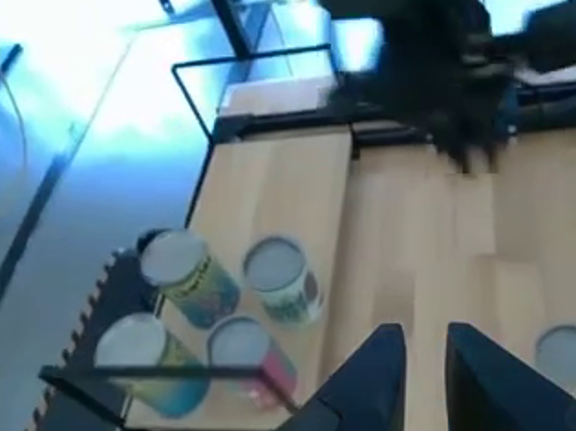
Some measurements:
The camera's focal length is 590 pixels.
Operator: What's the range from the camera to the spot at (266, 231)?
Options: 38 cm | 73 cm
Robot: 73 cm
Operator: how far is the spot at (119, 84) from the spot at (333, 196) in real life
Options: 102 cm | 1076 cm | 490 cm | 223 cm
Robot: 223 cm
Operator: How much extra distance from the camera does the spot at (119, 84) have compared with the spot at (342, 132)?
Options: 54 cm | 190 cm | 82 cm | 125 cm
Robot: 190 cm
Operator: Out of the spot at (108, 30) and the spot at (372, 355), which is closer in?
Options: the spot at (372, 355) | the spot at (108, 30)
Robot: the spot at (372, 355)
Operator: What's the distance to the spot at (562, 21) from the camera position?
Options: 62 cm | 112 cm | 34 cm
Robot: 34 cm
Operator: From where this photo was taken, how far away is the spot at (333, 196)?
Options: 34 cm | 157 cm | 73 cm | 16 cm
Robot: 73 cm
